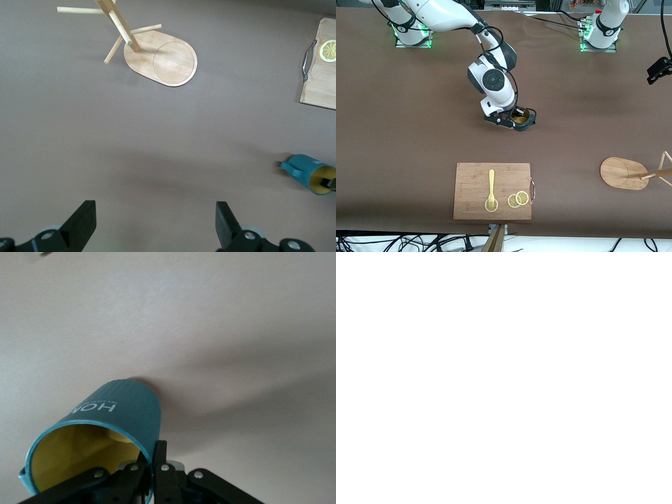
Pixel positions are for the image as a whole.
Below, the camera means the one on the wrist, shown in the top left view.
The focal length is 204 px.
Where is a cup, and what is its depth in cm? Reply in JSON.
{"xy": [307, 169], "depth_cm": 49.2}
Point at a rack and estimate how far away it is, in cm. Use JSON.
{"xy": [168, 63], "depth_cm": 58.4}
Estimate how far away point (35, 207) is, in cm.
64.9
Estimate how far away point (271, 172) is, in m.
0.611
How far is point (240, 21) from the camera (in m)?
0.573
